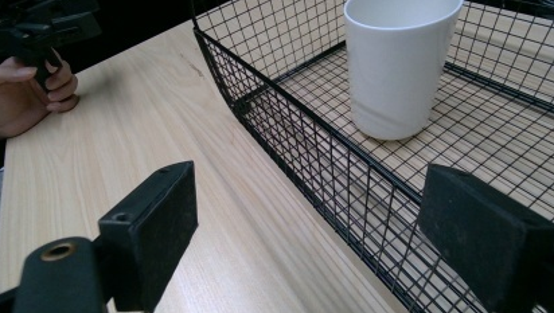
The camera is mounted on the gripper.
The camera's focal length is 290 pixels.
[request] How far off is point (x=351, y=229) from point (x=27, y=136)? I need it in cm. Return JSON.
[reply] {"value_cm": 43.5}
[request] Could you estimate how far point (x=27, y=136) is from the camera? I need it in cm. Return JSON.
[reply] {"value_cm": 39.1}
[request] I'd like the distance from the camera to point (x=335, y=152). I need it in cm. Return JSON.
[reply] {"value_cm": 26.1}
